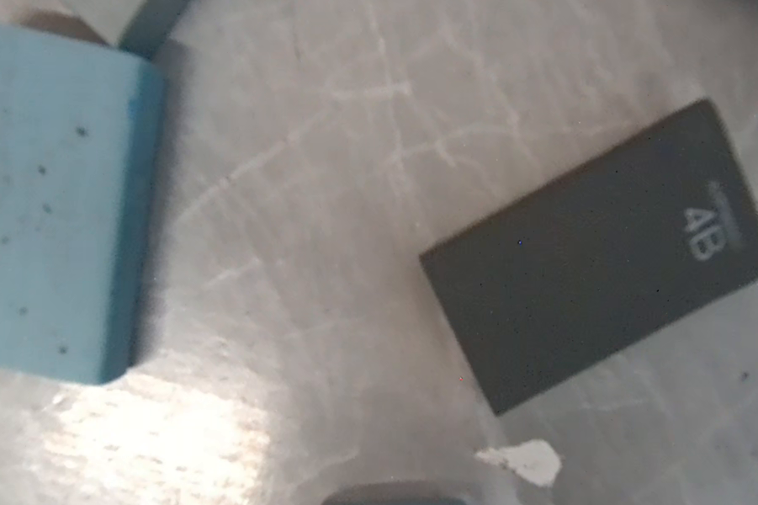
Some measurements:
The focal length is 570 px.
Operator: With image x growing to the right, if the target is the dark eraser located at (640, 238) and the gripper is at the blue eraser located at (57, 101), is the error (target x minus gripper x) positive or negative?
Robot: Positive.
Operator: Switching this landscape shot to portrait by rotating it 90 degrees to the right, is the dark eraser located at (640, 238) below or above the blue eraser located at (57, 101)?
Robot: Below.
Operator: Reading the picture as a north-up map, is the blue eraser located at (57, 101) further north than the dark eraser located at (640, 238)?
Robot: Yes.
Operator: For a loop over y counting down from height-1 in top-left-origin pixel coordinates, which is reached first, the dark eraser located at (640, 238) or the blue eraser located at (57, 101)?
Robot: The dark eraser.
